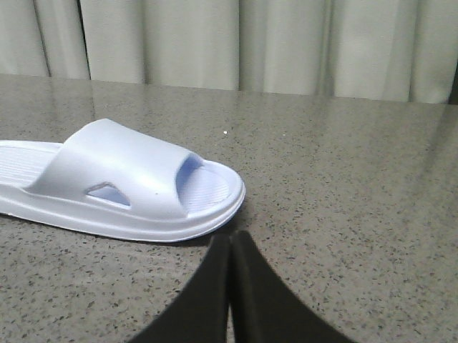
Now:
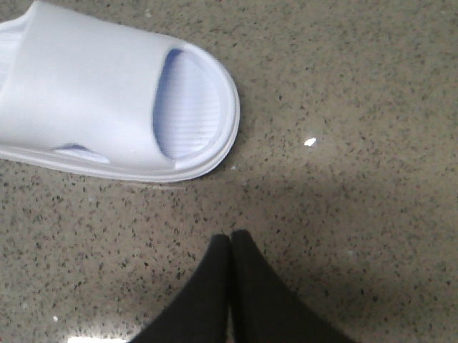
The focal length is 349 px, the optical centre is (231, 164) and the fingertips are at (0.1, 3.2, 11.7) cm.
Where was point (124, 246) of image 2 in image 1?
[120, 290]
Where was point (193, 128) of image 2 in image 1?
[205, 200]
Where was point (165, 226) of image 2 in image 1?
[166, 276]
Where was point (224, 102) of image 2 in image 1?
[233, 183]
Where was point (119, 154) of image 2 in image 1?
[144, 194]
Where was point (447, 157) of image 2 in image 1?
[434, 248]
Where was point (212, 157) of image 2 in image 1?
[219, 212]
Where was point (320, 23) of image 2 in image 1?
[304, 172]
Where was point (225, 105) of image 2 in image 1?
[233, 184]
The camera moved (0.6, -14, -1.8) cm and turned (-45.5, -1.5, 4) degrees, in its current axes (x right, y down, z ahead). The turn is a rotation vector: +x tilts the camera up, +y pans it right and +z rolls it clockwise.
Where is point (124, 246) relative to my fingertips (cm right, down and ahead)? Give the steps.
Match in image 1: (120, 290)
Lens distortion: small
With the camera's turn undone = (120, 290) rotated by (45.5, 1.5, -4) degrees = (126, 5)
Parallax in y = 5 - 246 = -241 px
Pixels from centre = 5 - 164 = -159 px
Depth = (focal length · move down - pixels from centre · move ahead) / parallax = (349 · (-14) - (-159) · (-1.8)) / (-241) = (-4886 - 286.2) / (-241) = -5172.2 / (-241) = 21.5 cm
Right of the camera = (x - centre x) · depth / focal length = (124 - 231) · 21.5 / 349 = -6.6 cm
Down from the camera = (y - centre y) · depth / focal length = (246 - 164) · 21.5 / 349 = 5.1 cm
From the fingertips = (right, down, depth) - fingertips = (-6.6, 5.1, 21.5) - (0.1, 3.2, 11.7) = (-6.7, 1.9, 9.8) cm
Between the fingers? no
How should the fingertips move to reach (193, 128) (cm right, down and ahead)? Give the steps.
Match in image 1: (205, 200)
Lens distortion: small
With the camera's turn undone = (205, 200) rotated by (45.5, 1.5, -4) degrees = (200, -122)
Parallax in y = -122 - 128 = -250 px
Pixels from centre = -122 - 164 = -286 px
Depth = (focal length · move down - pixels from centre · move ahead) / parallax = (349 · (-14) - (-286) · (-1.8)) / (-250) = (-4886 - 514.8) / (-250) = -5400.8 / (-250) = 21.6 cm
Right of the camera = (x - centre x) · depth / focal length = (193 - 231) · 21.6 / 349 = -2.4 cm
Down from the camera = (y - centre y) · depth / focal length = (128 - 164) · 21.6 / 349 = -2.2 cm
From the fingertips = (right, down, depth) - fingertips = (-2.4, -2.2, 21.6) - (0.1, 3.2, 11.7) = (-2.5, -5.4, 9.9) cm
Between the fingers? no
